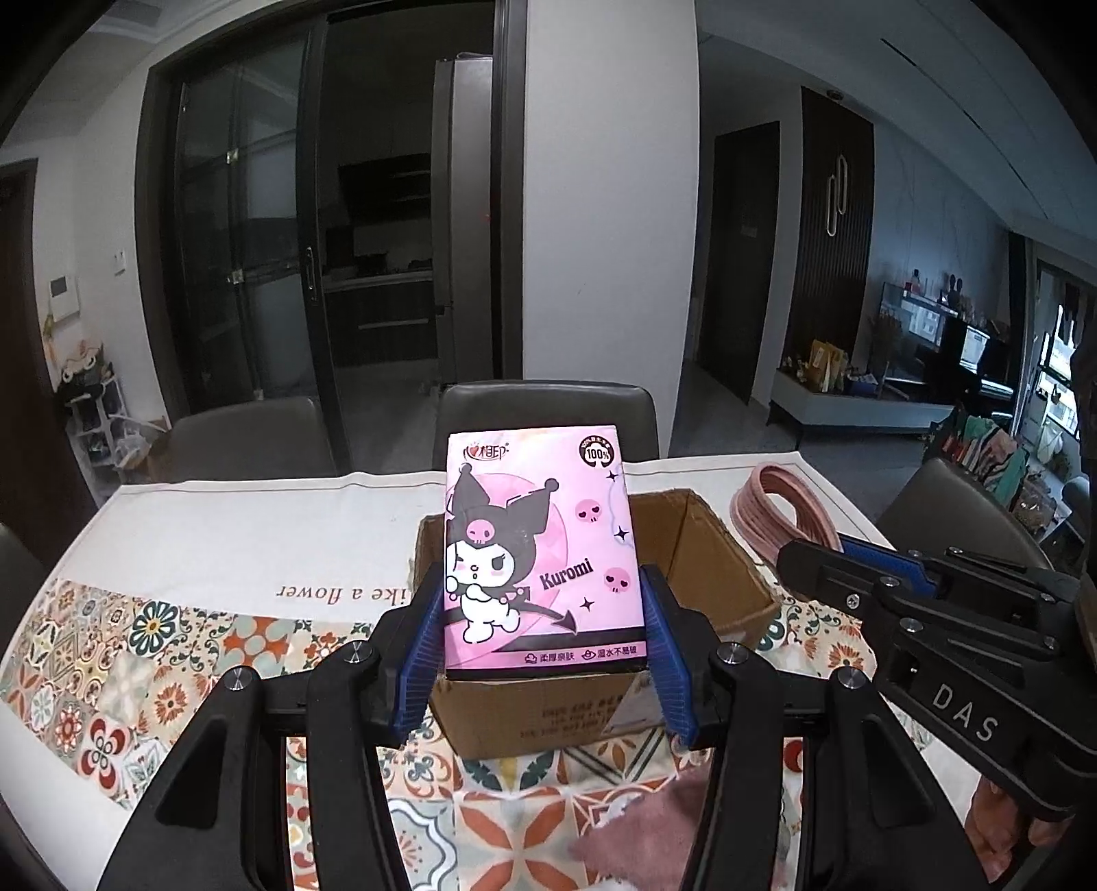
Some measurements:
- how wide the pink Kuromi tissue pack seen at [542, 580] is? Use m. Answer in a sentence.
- The real-world width of the pink Kuromi tissue pack seen at [542, 580] is close to 0.048 meters.
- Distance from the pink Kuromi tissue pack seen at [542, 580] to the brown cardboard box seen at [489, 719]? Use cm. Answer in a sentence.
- The pink Kuromi tissue pack seen at [542, 580] lies at a distance from the brown cardboard box seen at [489, 719] of about 18.9 centimeters.
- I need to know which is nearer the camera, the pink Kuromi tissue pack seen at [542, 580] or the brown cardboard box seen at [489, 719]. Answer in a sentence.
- Comparing the pink Kuromi tissue pack seen at [542, 580] and the brown cardboard box seen at [489, 719], the smaller distance from the camera belongs to the pink Kuromi tissue pack.
